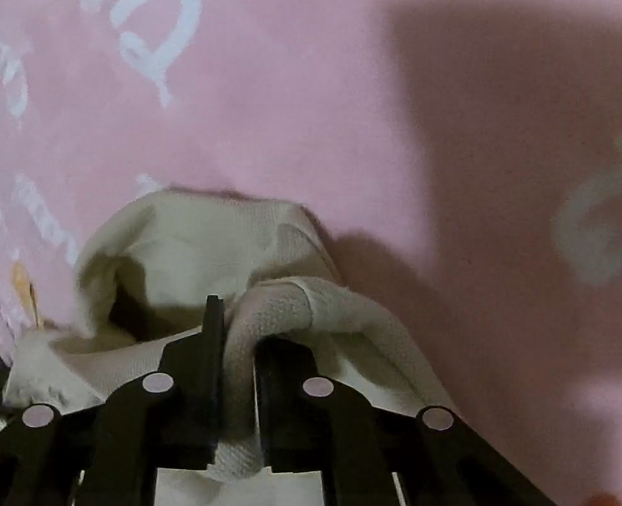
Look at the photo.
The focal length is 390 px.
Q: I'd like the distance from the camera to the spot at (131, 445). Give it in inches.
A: In this image, the depth of the spot at (131, 445) is roughly 2.4 inches.
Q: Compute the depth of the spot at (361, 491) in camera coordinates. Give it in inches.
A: From where the picture was taken, the spot at (361, 491) is about 2.3 inches away.
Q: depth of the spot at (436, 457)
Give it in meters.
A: The spot at (436, 457) lies at roughly 0.068 meters from the camera.
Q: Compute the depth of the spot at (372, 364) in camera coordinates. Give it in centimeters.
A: Seen from the camera, the spot at (372, 364) lies at a depth of 12.6 centimeters.
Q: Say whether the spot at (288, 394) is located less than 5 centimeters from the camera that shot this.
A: Nope.
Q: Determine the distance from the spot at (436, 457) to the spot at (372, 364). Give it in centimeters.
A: The actual distance between the spot at (436, 457) and the spot at (372, 364) is close to 5.8 centimeters.
